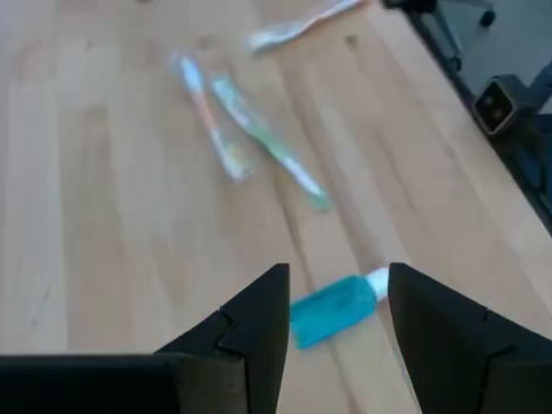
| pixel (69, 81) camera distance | 40.9 centimeters |
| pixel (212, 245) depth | 32.0 centimeters |
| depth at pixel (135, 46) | 43.4 centimeters |
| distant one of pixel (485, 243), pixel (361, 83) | pixel (361, 83) |
